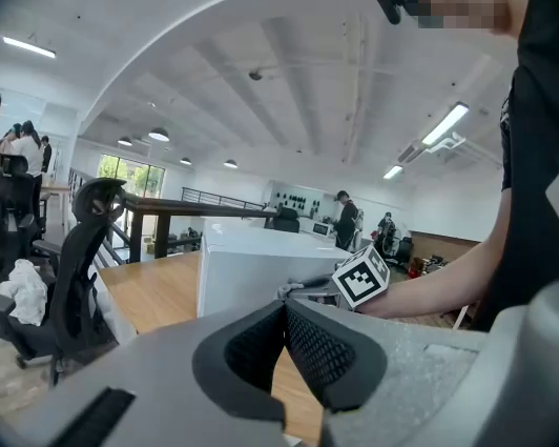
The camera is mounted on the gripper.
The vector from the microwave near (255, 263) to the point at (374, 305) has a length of 23 cm.
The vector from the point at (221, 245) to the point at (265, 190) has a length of 556 cm.
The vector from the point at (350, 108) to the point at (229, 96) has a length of 295 cm.
